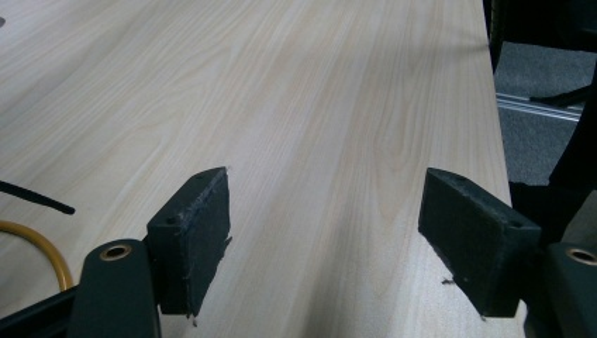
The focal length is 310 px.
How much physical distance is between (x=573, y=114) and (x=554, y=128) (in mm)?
141

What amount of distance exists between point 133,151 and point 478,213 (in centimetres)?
20.9

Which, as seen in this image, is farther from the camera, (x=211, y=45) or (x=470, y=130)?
(x=211, y=45)

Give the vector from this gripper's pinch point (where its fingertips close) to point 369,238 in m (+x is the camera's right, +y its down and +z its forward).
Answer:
(0.029, 0.031, 0.054)

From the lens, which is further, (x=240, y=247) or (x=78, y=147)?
(x=78, y=147)

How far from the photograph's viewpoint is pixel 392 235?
0.168 metres

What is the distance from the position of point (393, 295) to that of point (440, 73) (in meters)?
0.198

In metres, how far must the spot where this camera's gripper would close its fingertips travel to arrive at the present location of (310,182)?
0.078

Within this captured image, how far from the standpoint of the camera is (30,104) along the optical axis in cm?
24.3

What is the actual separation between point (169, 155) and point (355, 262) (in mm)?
139

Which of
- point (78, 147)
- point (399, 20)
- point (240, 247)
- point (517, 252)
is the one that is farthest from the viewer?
point (399, 20)

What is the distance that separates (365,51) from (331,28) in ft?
0.170

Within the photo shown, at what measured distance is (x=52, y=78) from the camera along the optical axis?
265 millimetres

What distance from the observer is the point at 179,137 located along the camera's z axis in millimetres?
218

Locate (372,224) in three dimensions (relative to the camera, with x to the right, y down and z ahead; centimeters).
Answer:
(4.2, 3.1, 17.3)

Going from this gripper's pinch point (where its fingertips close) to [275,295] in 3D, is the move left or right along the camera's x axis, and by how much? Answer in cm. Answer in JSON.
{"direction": "left", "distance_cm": 2.1}

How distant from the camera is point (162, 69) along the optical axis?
271 millimetres

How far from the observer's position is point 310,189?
18.9cm

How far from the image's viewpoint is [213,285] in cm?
15.3

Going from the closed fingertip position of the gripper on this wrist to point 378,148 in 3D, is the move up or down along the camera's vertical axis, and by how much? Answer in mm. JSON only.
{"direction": "up", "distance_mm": 22}

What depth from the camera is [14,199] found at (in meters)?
0.186

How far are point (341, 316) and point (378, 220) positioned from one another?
57 mm

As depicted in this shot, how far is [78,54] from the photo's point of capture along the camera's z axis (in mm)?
289

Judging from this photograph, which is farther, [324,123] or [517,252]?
[324,123]

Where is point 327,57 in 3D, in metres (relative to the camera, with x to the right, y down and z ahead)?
(0.026, -0.103, 0.279)

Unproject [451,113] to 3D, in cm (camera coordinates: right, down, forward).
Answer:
(11.5, -4.2, 23.0)

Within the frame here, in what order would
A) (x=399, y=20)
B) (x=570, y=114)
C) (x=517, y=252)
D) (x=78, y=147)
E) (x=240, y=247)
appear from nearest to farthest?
(x=517, y=252) → (x=240, y=247) → (x=78, y=147) → (x=399, y=20) → (x=570, y=114)
